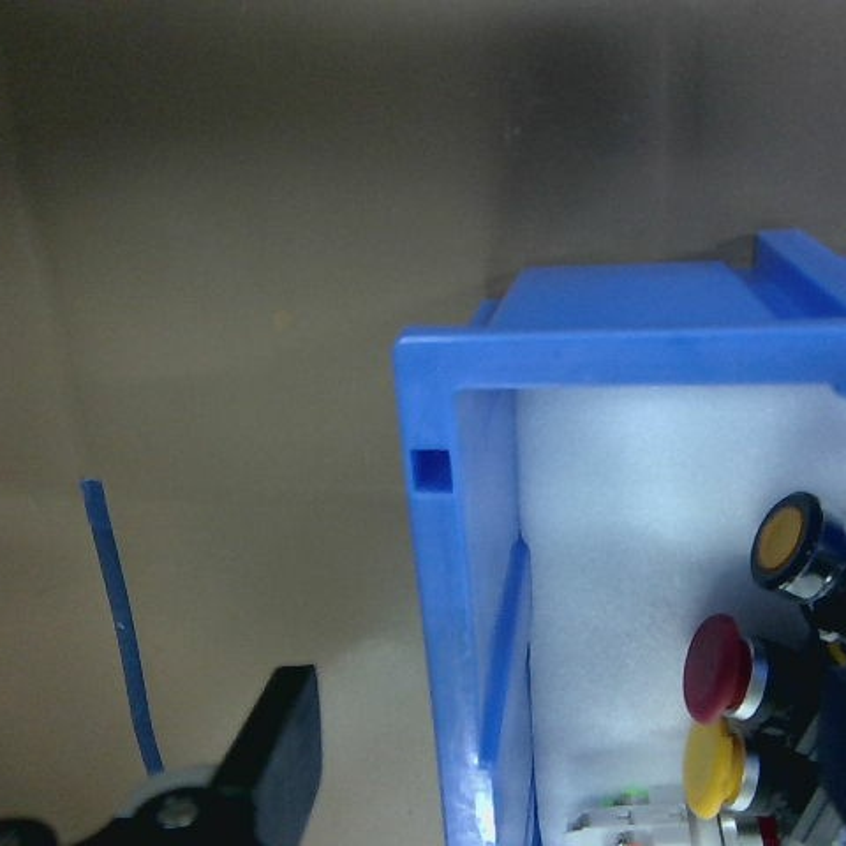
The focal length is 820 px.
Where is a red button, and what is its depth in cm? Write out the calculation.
Position in the image: (719, 665)
Endpoints: (718, 615), (718, 718)
Apparent size = 718 - 615 = 103 px
Actual size: about 3.5 cm
Depth = focal length * actual size / apparent size = 820 * 3.5 / 103 = 27.9 cm
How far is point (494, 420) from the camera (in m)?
0.23
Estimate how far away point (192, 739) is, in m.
0.39
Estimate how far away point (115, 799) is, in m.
0.41
